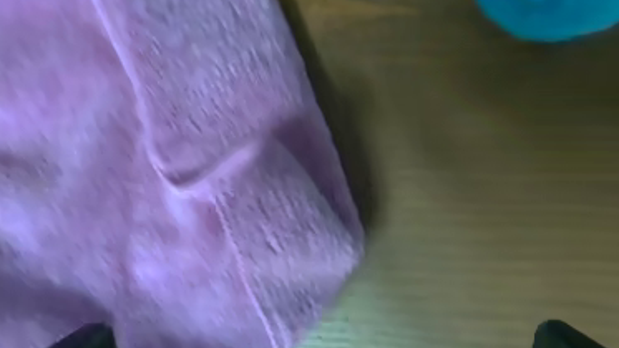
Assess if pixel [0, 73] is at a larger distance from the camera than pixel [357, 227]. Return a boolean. True
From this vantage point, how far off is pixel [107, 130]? 0.221m.
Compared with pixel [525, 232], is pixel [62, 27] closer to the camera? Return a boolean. False
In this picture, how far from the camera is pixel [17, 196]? 0.225m.
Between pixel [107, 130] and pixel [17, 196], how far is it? 0.048m.
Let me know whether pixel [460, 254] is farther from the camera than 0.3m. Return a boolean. False
